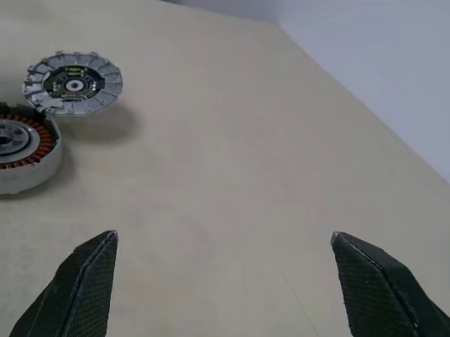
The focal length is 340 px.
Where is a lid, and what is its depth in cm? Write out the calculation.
Position in the image: (69, 82)
Edge pixels: (25, 82), (122, 85)
Size in the image = √((122 - 25)² + (85 - 82)²) = 97 px
Physical size ≈ 8.2 cm
Distance = focal length × physical size / size in the image = 340 × 8.2 / 97 = 28.7 cm
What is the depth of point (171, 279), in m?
0.220
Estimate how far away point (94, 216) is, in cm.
24.4
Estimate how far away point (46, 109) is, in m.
0.278
